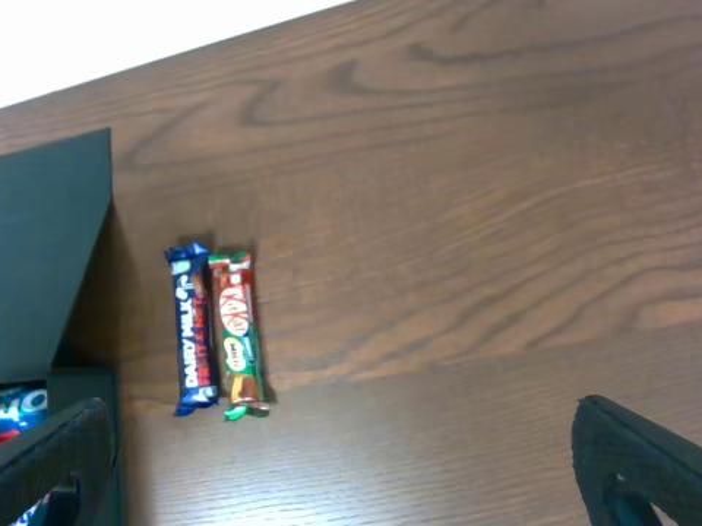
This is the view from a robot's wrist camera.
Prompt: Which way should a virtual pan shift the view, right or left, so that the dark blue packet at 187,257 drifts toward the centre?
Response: left

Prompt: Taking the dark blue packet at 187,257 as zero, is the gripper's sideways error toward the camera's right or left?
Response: right

